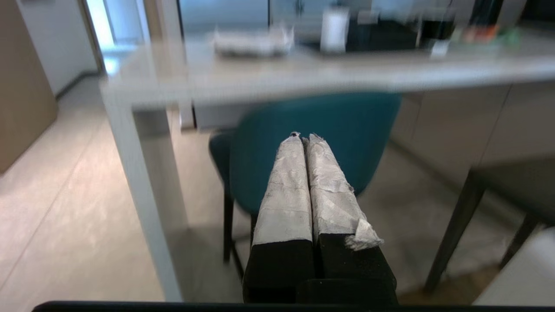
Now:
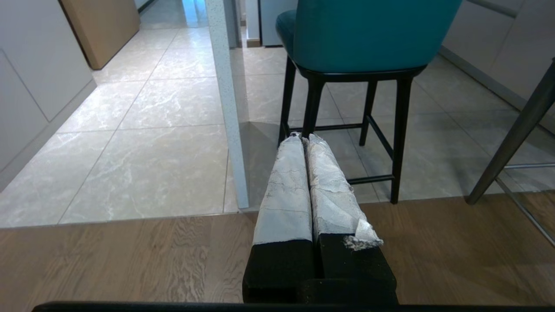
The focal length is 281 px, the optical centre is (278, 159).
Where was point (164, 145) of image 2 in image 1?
[85, 276]
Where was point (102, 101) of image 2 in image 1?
[1, 221]
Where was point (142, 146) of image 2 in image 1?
[53, 282]
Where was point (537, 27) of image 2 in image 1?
[438, 111]
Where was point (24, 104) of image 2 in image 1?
out of view
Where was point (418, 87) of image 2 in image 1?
hidden
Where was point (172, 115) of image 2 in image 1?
[96, 230]
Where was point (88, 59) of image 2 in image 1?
out of view
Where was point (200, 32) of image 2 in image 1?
hidden
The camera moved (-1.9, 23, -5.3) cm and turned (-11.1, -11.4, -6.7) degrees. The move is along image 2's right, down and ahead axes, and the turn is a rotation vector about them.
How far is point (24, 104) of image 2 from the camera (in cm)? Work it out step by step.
Match in image 1: out of view, so can't triangulate
Depth ≈ 133.4 cm
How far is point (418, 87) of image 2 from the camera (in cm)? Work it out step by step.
Match in image 1: hidden, so can't triangulate
Depth ≈ 185.3 cm
